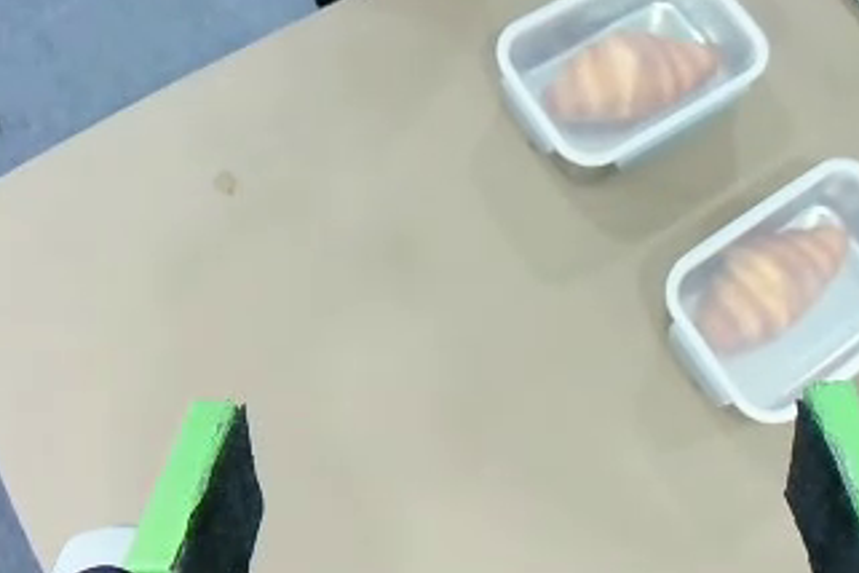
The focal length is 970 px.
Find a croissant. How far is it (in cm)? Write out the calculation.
Pixel: (635, 73)
Edge pixels: (557, 77), (710, 77)
Apparent size = 710 − 557 = 153 px
Real size ≈ 12.4 cm
Depth = focal length × real size ÷ apparent size = 970 × 12.4 ÷ 153 = 78.6 cm
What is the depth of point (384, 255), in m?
0.705
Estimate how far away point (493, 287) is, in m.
0.701
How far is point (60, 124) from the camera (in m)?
1.698
